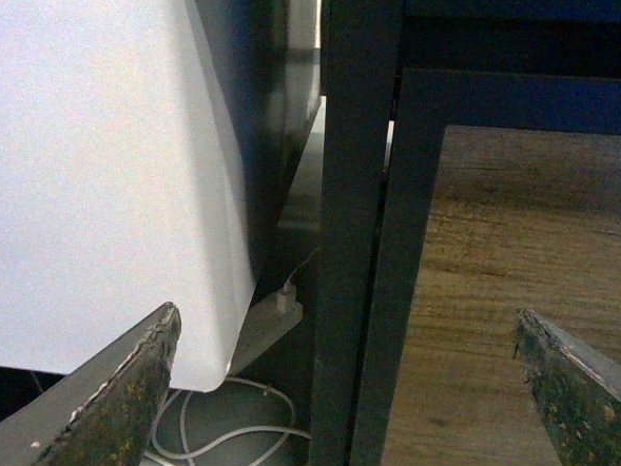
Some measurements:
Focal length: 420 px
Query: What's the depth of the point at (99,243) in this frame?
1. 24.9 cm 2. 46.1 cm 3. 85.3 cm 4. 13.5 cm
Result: 1
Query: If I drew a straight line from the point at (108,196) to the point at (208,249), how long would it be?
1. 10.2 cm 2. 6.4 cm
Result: 2
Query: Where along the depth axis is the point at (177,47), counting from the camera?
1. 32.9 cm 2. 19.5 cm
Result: 2
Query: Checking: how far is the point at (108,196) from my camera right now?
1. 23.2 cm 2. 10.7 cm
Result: 1
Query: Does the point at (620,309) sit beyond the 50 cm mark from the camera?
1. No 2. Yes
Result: 1
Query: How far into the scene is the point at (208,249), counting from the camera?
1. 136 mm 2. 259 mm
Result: 2
